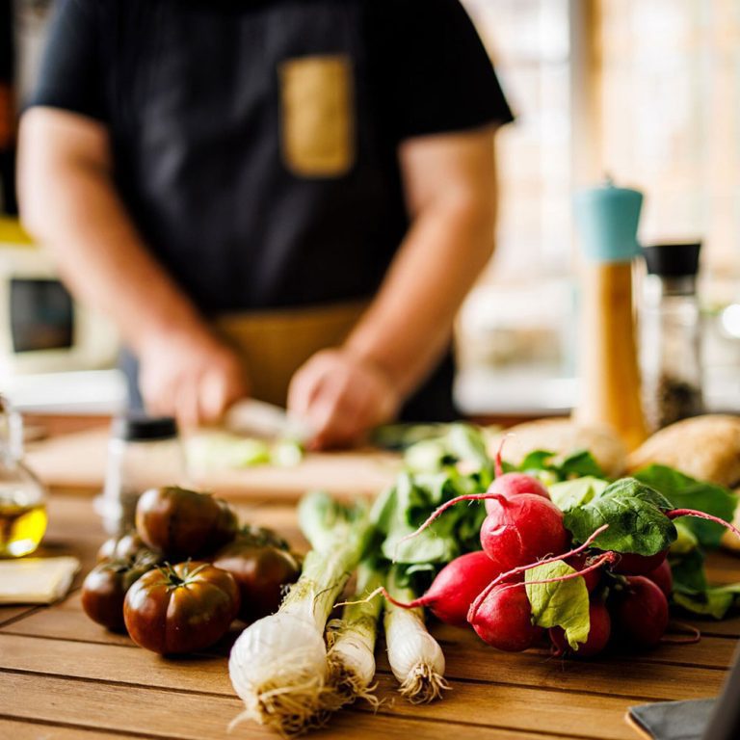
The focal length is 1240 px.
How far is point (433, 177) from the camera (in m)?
1.305
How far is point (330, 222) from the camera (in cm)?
132.2
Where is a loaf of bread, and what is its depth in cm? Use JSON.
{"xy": [564, 442], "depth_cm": 83.3}
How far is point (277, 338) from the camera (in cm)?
133.8
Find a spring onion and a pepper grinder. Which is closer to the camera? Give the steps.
Spring onion: pixel (300, 623), depth ≈ 57.5 cm
Pepper grinder: pixel (608, 312), depth ≈ 95.7 cm
Depths: 57.5 < 95.7
Closer: spring onion
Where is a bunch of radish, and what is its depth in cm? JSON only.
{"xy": [536, 545], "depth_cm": 59.7}
